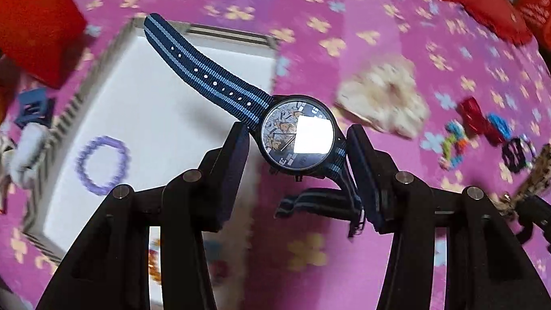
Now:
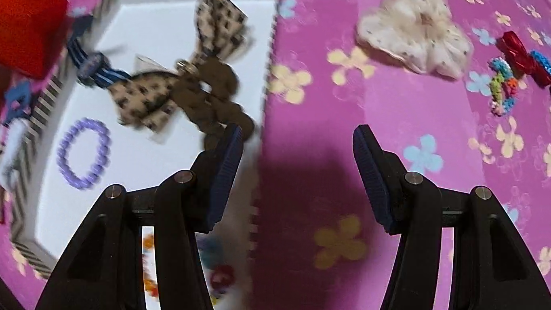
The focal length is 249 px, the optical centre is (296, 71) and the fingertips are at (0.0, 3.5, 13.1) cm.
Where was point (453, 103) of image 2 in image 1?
[407, 157]
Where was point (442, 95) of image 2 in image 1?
[398, 150]
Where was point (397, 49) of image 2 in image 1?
[365, 114]
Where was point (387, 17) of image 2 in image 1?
[361, 85]
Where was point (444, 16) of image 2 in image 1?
[409, 86]
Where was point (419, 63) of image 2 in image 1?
[382, 125]
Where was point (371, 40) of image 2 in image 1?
[345, 104]
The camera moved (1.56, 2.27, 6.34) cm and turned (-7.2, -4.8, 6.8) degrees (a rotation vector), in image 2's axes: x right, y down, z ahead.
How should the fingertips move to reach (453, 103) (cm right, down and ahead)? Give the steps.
In image 1: (407, 157)
Lens distortion: too large to triangulate
Estimated depth ≈ 20.4 cm
Right of the camera ≈ 15.1 cm
Down from the camera ≈ 3.1 cm
From the fingertips = (right, down, depth) − fingertips = (15.1, 3.1, 20.4) − (0.0, 3.5, 13.1) = (15.1, -0.4, 7.3) cm
Between the fingers? no
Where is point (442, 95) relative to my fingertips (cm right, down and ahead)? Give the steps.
In image 1: (398, 150)
Lens distortion: too large to triangulate
Estimated depth ≈ 20.9 cm
Right of the camera ≈ 13.9 cm
Down from the camera ≈ 2.3 cm
From the fingertips = (right, down, depth) − fingertips = (13.9, 2.3, 20.9) − (0.0, 3.5, 13.1) = (13.9, -1.2, 7.8) cm
Between the fingers? no
